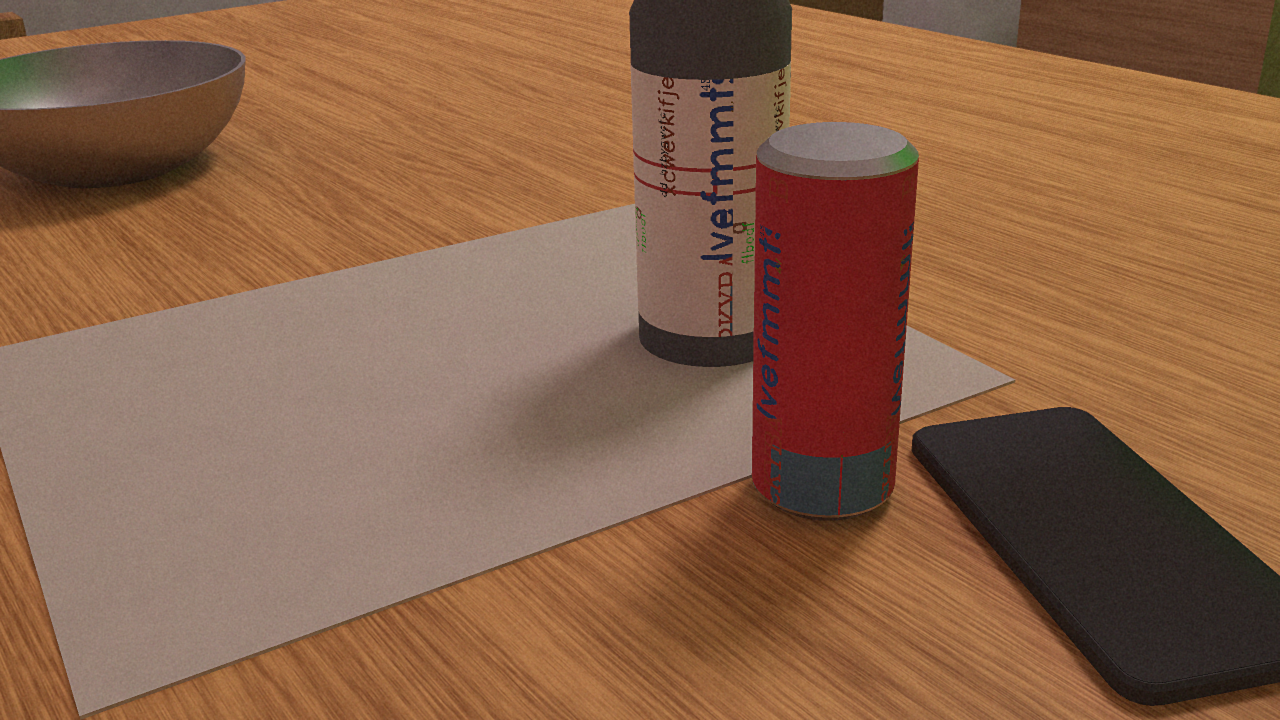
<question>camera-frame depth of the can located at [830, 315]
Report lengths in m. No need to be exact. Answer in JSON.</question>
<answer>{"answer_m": 0.41}</answer>
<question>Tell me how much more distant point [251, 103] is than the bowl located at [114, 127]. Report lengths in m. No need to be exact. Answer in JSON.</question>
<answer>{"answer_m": 0.25}</answer>
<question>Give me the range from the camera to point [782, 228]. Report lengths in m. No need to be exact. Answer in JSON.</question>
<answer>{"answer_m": 0.40}</answer>
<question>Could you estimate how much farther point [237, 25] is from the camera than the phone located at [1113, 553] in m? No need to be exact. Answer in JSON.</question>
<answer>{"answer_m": 0.91}</answer>
